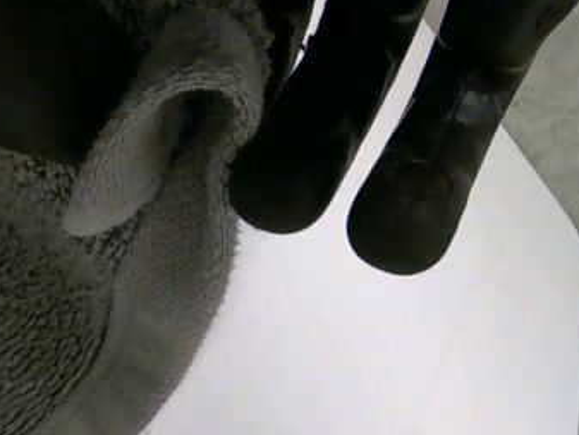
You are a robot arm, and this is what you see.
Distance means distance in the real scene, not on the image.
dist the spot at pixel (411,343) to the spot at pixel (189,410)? 15.8 cm.
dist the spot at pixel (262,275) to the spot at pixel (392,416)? 9.1 cm.
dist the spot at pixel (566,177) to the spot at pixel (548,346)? 21.7 cm.
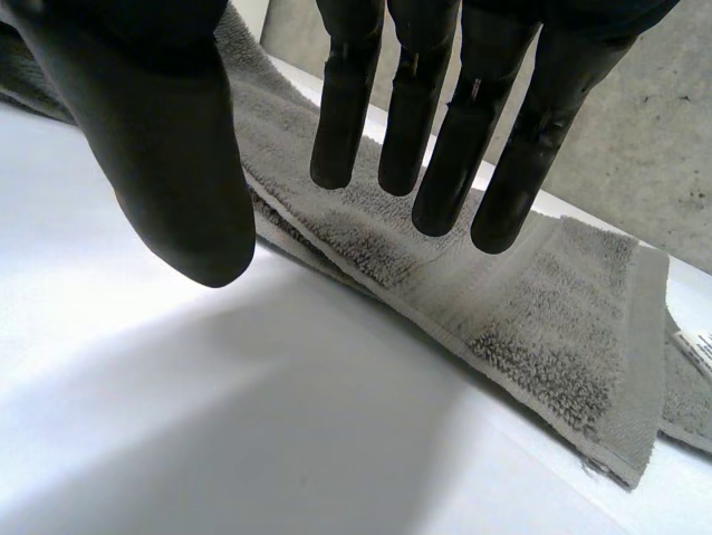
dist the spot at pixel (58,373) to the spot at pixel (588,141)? 63.5 cm.
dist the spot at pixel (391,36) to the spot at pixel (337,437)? 71.0 cm.
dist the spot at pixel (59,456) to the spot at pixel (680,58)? 67.8 cm.
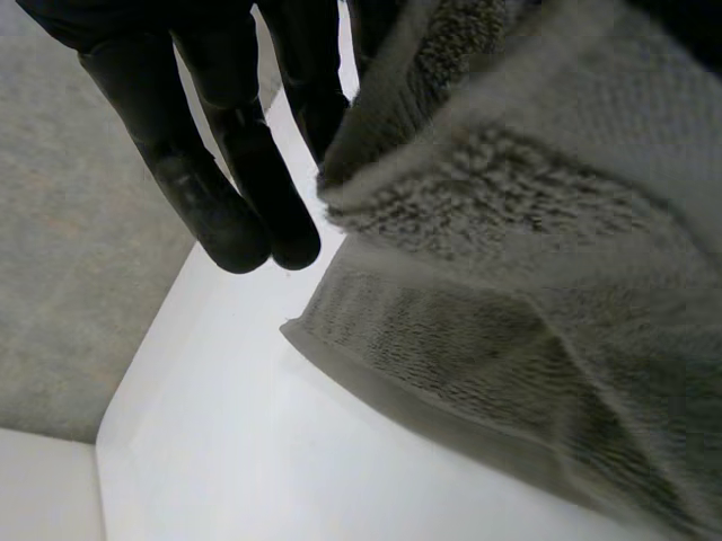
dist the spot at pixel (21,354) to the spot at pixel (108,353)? 9.5 cm.
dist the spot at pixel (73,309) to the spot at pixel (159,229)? 14.7 cm.
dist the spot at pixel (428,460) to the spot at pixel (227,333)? 28.2 cm.
